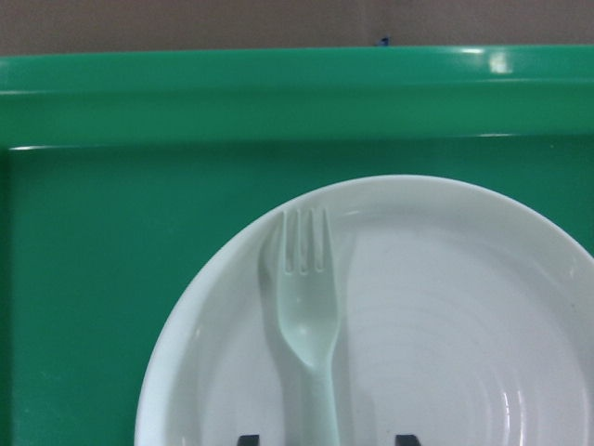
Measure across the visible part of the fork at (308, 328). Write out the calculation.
Real span: about 2.3 cm
Endpoints: (279, 330), (339, 326)
Span in pixels = sqrt((339 - 279)^2 + (330 - 326)^2) = 60 px
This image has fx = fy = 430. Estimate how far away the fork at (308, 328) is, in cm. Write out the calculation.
Depth = focal length * real span / span in pixels = 430 * 2.3 / 60 = 16.5 cm
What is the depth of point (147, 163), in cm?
17.3
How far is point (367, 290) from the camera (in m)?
0.167
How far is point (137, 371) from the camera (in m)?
0.169
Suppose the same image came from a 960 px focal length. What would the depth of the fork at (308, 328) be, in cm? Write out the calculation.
Depth = focal length * real span / span in pixels = 960 * 2.3 / 60 = 36.8 cm
